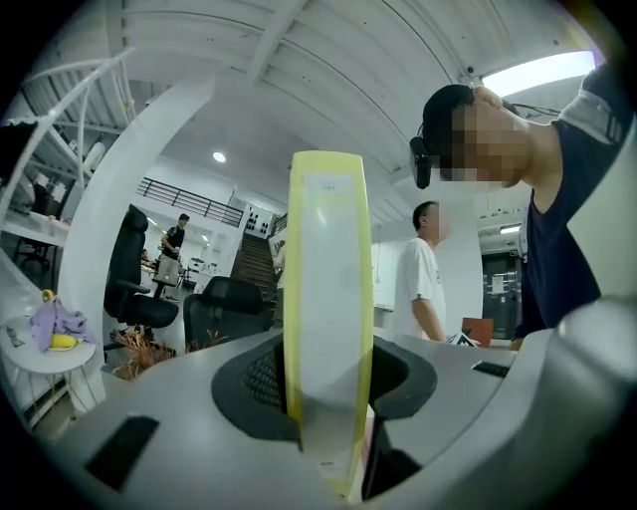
What is the true 3D distance from pixel 229,260 to the yellow folder located at 328,300? (in inches) A rough figure will do. 110in
Who is nearer to the camera, pixel 380,181 or pixel 356,243? pixel 356,243
Find the difference in distance from the camera, pixel 229,260 versus the yellow folder located at 328,300. (in inches) A rough figure will do. 91in
Please report how much more distance separates the camera from pixel 263,178 than from pixel 377,383. (in inches) A rough figure will do. 229in
